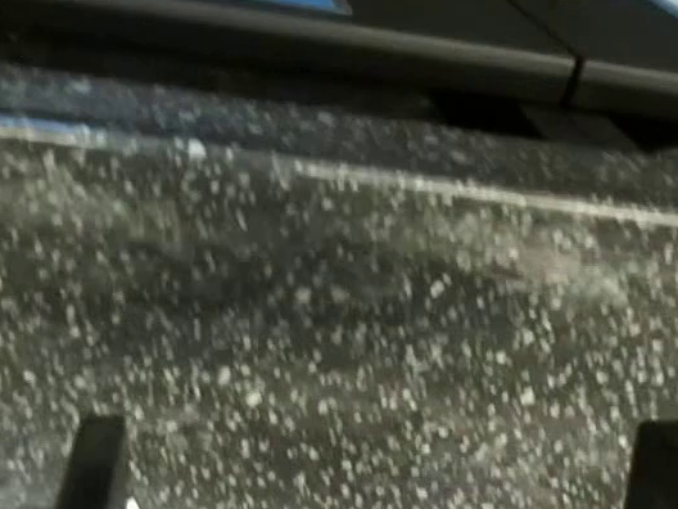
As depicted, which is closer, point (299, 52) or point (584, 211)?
point (584, 211)

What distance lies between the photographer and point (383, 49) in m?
0.382

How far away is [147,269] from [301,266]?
0.035 m

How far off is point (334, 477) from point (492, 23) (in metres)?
0.245

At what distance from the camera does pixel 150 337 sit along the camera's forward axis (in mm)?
219

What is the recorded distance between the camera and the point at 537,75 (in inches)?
15.62

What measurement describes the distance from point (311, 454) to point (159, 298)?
0.062 m

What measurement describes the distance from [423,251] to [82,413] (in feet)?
0.301

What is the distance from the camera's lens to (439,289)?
225 mm

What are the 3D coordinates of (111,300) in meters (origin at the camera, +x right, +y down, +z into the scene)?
(-0.053, 0.010, 0.213)

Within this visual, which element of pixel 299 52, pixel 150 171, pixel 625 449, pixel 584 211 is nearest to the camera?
pixel 150 171

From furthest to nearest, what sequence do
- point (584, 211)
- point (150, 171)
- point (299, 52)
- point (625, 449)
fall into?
point (299, 52)
point (625, 449)
point (584, 211)
point (150, 171)

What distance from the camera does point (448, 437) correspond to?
9.76 inches

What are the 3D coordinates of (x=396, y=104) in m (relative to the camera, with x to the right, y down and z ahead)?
(0.022, -0.062, 0.403)

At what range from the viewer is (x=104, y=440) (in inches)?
5.55

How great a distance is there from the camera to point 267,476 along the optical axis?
0.246 meters

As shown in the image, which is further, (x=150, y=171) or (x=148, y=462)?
(x=148, y=462)

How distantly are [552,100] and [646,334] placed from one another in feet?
0.594

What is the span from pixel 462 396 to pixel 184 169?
93 millimetres

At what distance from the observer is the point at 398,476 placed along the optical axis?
0.252m

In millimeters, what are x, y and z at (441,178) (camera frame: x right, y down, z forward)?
(22, -17, 214)

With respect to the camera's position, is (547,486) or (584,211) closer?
(584,211)

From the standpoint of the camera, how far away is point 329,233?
0.213 meters
